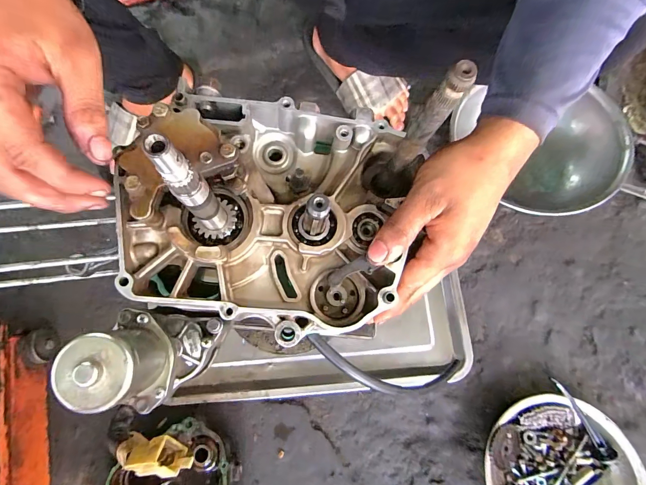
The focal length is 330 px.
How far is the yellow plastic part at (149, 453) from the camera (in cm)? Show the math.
Edge pixels: (114, 452), (194, 459)
Actual span: about 5.2 cm
Apparent span = sqrt((194 - 114)^2 + (459 - 452)^2) = 80 px
Depth = focal length * actual span / apparent span = 330 * 5.2 / 80 = 21.4 cm
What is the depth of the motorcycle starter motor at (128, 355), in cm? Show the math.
Edge pixels: (52, 361), (212, 361)
Actual span: about 12.1 cm
Apparent span = 212 - 52 = 160 px
Depth = focal length * actual span / apparent span = 330 * 12.1 / 160 = 25.0 cm
